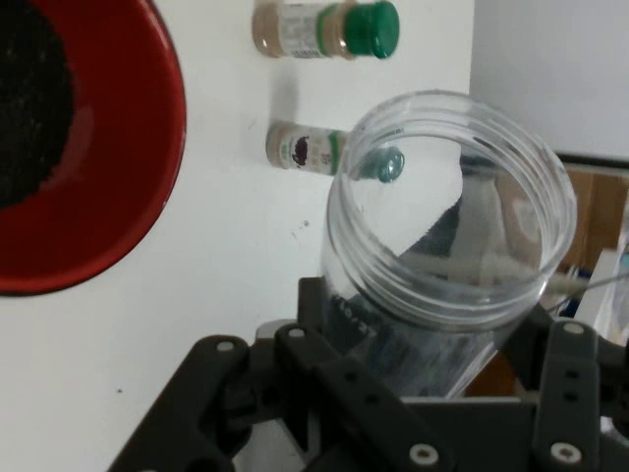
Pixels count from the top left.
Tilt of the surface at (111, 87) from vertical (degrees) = 27
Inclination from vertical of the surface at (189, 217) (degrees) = 90
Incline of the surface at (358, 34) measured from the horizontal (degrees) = 88
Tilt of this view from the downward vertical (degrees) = 58
